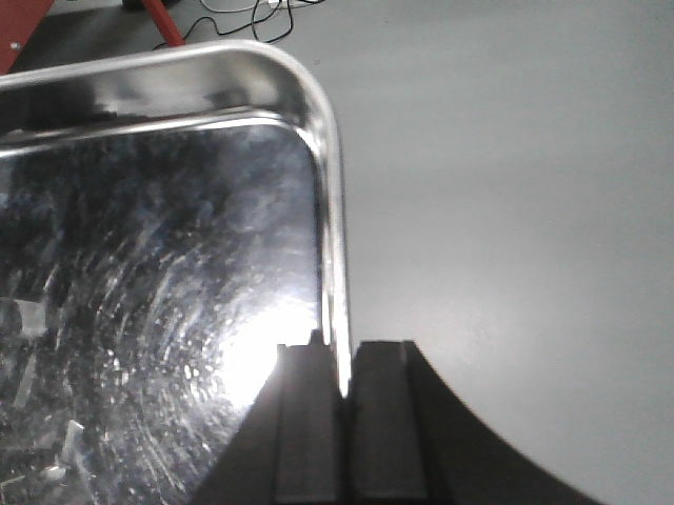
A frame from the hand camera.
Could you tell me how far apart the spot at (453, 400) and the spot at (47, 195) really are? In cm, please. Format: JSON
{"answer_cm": 16.2}
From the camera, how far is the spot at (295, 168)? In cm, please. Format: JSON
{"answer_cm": 18.7}
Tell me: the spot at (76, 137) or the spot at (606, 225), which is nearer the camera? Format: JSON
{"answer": "spot at (76, 137)"}
